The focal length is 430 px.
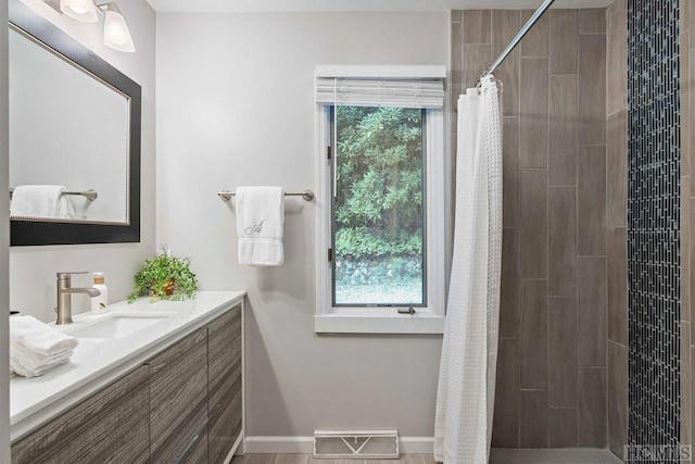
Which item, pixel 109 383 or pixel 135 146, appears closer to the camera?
pixel 109 383

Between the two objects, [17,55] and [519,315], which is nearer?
[17,55]

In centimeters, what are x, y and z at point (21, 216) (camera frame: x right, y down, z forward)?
(-108, -5, 142)

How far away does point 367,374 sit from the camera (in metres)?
2.37

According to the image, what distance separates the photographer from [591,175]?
7.69 ft

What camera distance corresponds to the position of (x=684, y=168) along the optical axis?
1.77m

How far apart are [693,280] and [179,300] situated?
7.28 ft

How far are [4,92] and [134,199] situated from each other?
1752mm

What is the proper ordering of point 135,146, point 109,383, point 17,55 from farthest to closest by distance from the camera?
point 135,146 > point 17,55 > point 109,383

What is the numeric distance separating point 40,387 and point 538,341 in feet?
7.33

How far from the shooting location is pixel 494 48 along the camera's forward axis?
91.8 inches

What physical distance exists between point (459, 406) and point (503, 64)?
1.78 m

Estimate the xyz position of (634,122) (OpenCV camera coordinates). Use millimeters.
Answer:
(1430, -546, 2145)

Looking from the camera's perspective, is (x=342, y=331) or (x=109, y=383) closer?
(x=109, y=383)

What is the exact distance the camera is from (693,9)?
1737 mm

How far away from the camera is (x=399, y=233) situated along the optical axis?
2.42m

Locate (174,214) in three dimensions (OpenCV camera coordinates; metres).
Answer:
(-0.96, -0.10, 2.40)

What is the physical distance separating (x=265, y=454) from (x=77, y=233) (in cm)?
150

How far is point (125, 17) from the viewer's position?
6.86 ft

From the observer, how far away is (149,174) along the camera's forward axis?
7.64 feet

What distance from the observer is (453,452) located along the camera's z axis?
196 centimetres

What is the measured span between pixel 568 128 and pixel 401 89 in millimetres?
938

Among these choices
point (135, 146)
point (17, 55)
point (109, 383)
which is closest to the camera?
point (109, 383)
